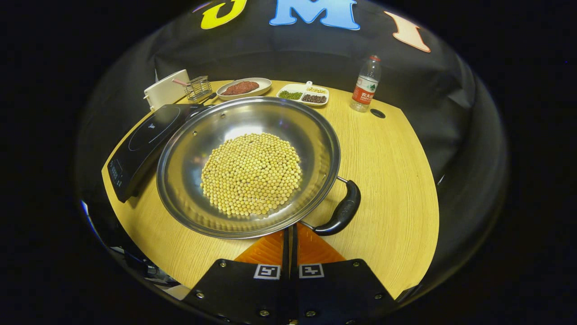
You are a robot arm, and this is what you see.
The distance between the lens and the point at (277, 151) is 233 millimetres.
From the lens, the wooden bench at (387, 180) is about 226 millimetres away.
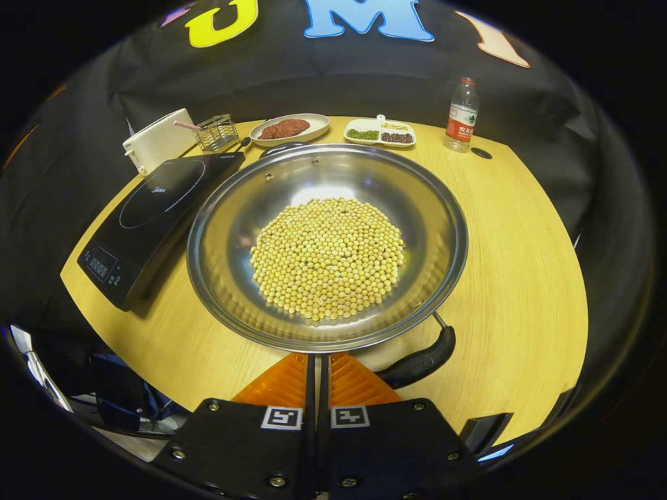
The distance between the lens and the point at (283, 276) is 215 millimetres.
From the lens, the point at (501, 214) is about 280 millimetres away.
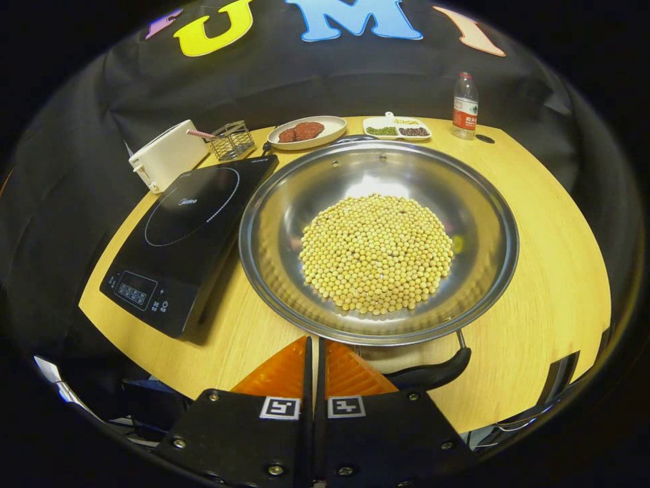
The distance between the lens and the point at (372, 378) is 85 millimetres.
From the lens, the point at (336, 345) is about 128 millimetres away.
